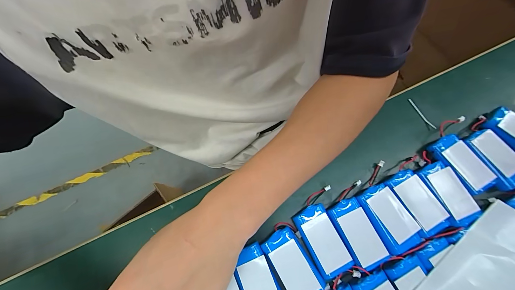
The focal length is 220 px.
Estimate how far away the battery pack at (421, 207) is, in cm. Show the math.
Edge pixels: (397, 173), (442, 230)
True size ≈ 7.9 cm
Size in pixels = √((442 − 397)² + (230 − 173)²) = 73 px
Distance from the camera = focal length × true size ÷ size in pixels = 220 × 7.9 ÷ 73 = 23.8 cm
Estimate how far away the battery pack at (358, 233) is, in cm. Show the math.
Edge pixels: (339, 202), (377, 267)
True size ≈ 7.8 cm
Size in pixels = √((377 − 339)² + (267 − 202)²) = 75 px
Distance from the camera = focal length × true size ÷ size in pixels = 220 × 7.8 ÷ 75 = 22.9 cm
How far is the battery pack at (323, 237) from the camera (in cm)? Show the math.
Edge pixels: (305, 208), (341, 273)
True size ≈ 7.8 cm
Size in pixels = √((341 − 305)² + (273 − 208)²) = 74 px
Distance from the camera = focal length × true size ÷ size in pixels = 220 × 7.8 ÷ 74 = 23.2 cm
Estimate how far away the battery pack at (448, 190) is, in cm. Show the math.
Edge pixels: (430, 164), (471, 223)
True size ≈ 7.9 cm
Size in pixels = √((471 − 430)² + (223 − 164)²) = 72 px
Distance from the camera = focal length × true size ÷ size in pixels = 220 × 7.9 ÷ 72 = 24.1 cm
